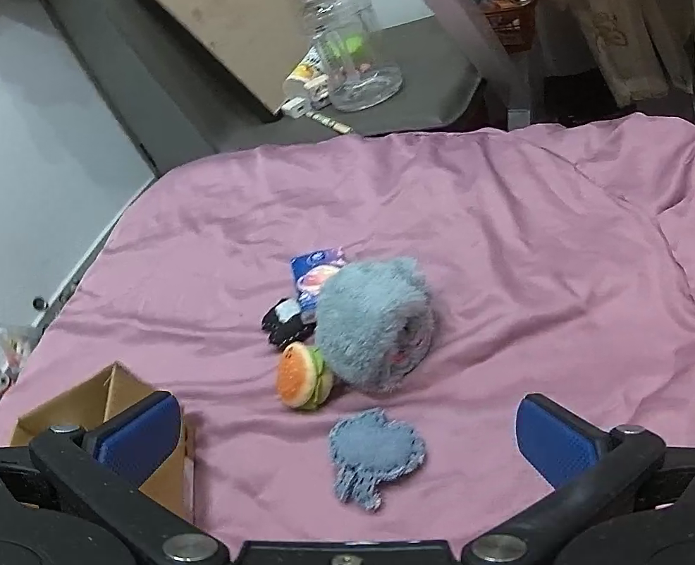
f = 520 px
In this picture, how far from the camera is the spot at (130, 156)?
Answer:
Close to 170.4 centimeters.
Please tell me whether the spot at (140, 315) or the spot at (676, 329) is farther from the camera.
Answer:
The spot at (140, 315) is farther.
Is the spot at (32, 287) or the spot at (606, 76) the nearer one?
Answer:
Going with the spot at (606, 76).
